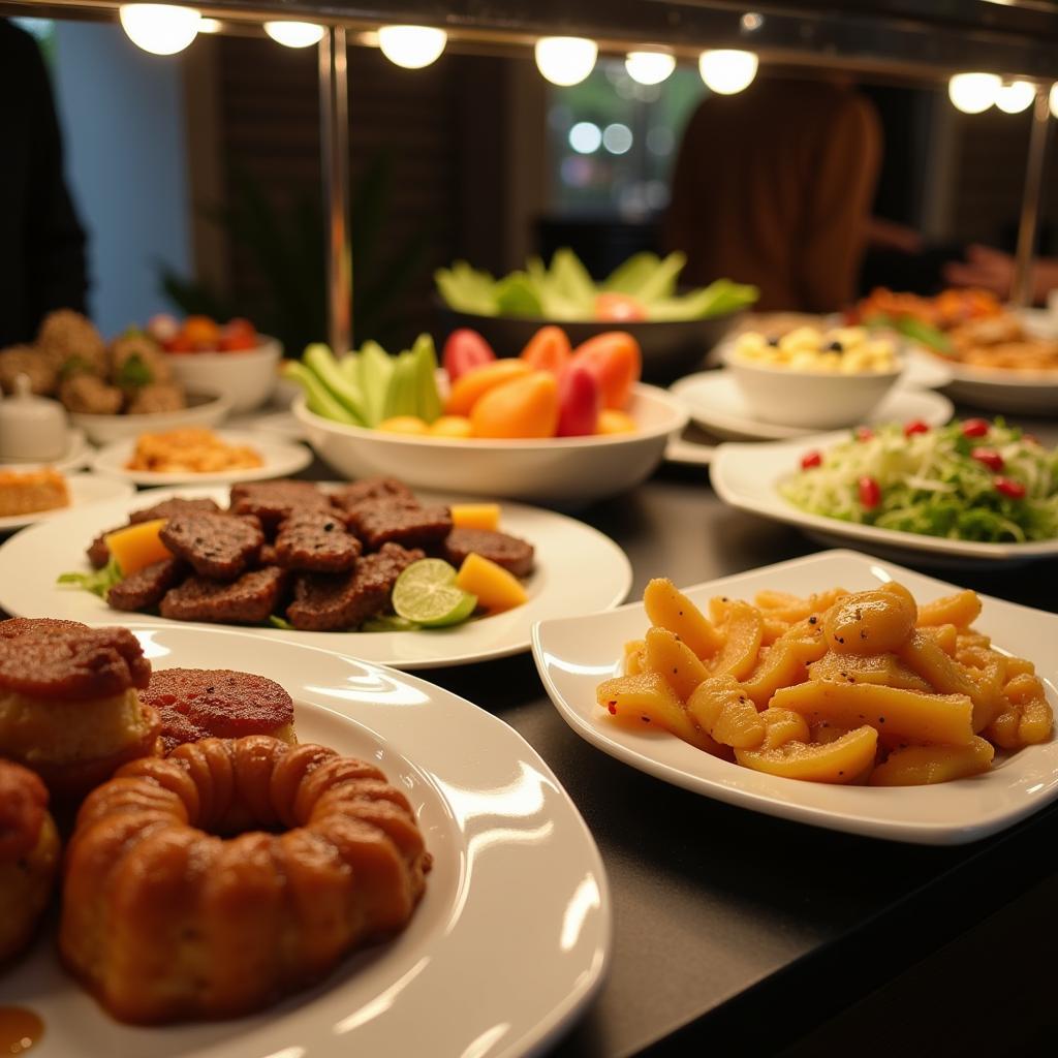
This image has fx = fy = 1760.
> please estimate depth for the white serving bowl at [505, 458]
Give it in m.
Estimated at 1.078 m.
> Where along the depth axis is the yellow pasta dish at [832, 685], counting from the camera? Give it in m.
Around 0.748 m.
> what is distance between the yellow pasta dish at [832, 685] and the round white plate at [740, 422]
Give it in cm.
The distance is about 58.8 cm.
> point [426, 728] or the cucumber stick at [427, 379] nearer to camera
Point [426, 728], by the look of it.
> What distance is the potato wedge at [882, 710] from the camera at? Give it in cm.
Approximately 74.5 cm.
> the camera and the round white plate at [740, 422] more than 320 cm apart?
no
